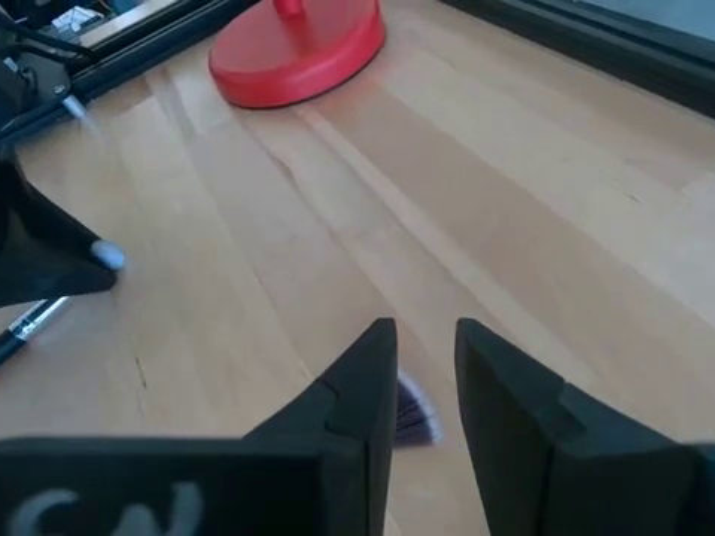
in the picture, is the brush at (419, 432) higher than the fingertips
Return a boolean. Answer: False.
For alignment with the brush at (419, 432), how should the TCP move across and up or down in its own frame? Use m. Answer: Right by 0.003 m and down by 0.068 m.
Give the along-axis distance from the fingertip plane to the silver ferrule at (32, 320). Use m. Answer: About 0.157 m.
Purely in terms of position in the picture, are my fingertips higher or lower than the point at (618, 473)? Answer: Higher.
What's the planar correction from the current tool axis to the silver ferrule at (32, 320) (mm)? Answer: Left by 217 mm and down by 72 mm.
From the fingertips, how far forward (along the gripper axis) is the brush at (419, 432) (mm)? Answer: About 56 mm.
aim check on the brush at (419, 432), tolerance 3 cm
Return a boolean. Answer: False
